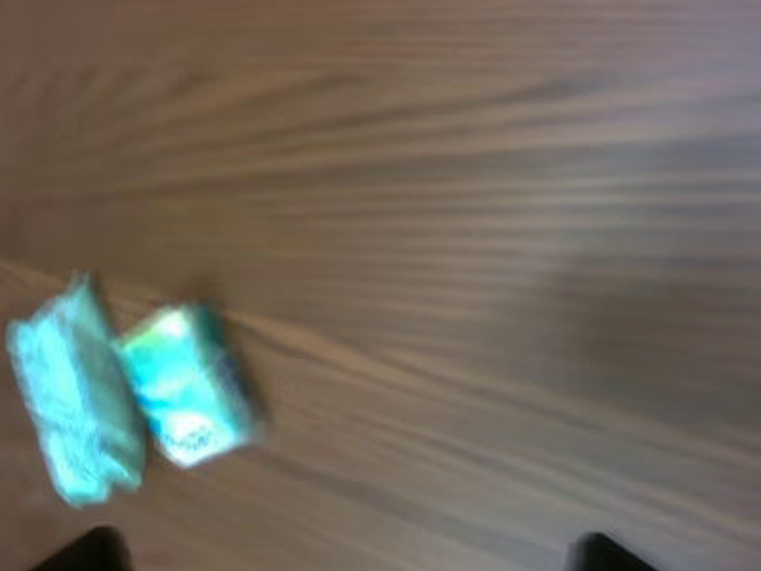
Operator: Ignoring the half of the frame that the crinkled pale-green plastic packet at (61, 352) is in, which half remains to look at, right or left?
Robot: right
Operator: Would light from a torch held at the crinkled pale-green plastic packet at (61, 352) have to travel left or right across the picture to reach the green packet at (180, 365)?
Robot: right
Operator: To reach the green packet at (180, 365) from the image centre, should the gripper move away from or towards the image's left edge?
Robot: towards
